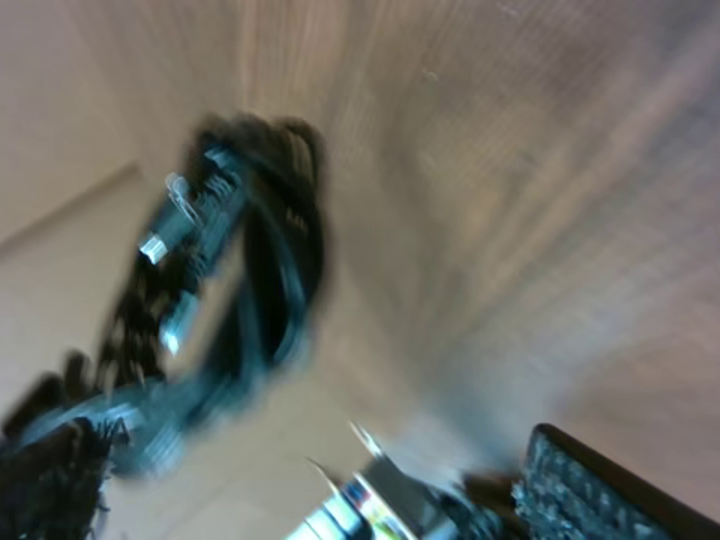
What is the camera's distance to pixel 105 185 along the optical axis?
3.244 ft

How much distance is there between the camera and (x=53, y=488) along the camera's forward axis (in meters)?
0.07

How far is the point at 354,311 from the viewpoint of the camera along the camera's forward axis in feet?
1.46

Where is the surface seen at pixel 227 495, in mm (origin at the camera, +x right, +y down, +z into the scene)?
(-244, 414, 876)

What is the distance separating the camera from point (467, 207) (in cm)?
21.7

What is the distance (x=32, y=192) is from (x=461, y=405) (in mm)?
807

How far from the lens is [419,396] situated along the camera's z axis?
46.8cm

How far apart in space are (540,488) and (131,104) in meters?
0.66

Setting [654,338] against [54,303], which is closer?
[654,338]

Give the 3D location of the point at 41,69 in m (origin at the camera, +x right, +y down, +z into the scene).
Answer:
(-0.436, -0.274, 0.628)

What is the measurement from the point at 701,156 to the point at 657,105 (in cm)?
1.7

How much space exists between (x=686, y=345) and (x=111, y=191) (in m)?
1.06

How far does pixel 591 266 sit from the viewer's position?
184 mm

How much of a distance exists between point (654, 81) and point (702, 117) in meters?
0.01

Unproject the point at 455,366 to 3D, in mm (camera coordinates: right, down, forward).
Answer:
(67, 69, 352)

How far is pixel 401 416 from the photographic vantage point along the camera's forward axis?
1.916ft

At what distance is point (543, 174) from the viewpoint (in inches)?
6.77

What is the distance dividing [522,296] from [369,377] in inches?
14.64

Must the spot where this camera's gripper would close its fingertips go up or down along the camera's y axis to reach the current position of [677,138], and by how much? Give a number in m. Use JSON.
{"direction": "up", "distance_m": 0.068}

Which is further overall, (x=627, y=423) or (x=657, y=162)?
(x=627, y=423)

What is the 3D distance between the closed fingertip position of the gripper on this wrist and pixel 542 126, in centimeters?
12.2

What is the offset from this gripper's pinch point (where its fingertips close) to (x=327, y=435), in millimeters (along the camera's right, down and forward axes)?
(-56, 284, 840)

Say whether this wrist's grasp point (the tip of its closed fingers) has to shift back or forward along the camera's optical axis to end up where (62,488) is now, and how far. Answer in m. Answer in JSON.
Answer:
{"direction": "back", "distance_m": 0.019}

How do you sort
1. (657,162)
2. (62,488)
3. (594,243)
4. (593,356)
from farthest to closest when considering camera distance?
(593,356) → (594,243) → (657,162) → (62,488)

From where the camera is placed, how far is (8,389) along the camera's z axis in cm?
86.5

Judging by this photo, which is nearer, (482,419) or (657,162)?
(657,162)

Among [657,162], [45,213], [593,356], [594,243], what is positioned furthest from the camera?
[45,213]
